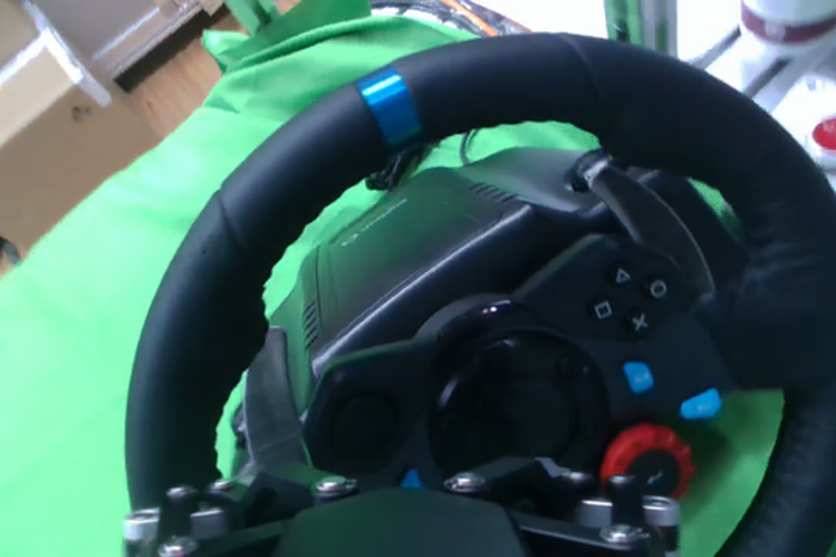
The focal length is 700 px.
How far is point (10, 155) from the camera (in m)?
1.500
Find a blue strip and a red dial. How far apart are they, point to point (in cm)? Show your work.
Blue strip: at (381, 85), depth ≈ 21.0 cm
Red dial: at (649, 454), depth ≈ 26.8 cm
Offset in the image plane ≈ 16.0 cm
Depth offset = 26.8 − 21.0 = 5.8 cm
Total distance = √(offset in the image plane² + depth offset²) = √(16.0² + 5.8²) = 17.0 cm
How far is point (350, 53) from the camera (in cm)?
55.5
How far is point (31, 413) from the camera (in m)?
0.529
